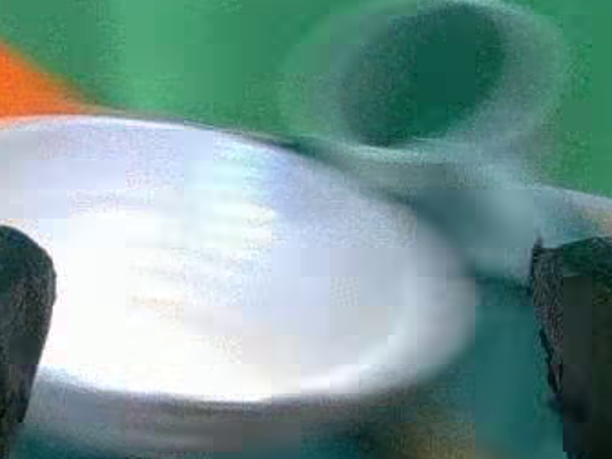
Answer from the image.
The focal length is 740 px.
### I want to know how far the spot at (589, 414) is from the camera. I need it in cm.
8.8 cm

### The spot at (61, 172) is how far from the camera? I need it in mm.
235 mm

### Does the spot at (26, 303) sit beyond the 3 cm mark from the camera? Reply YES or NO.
YES

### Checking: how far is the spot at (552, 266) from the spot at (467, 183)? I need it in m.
0.143 m

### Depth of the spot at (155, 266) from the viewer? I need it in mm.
232 mm

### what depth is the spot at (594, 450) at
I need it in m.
0.087 m

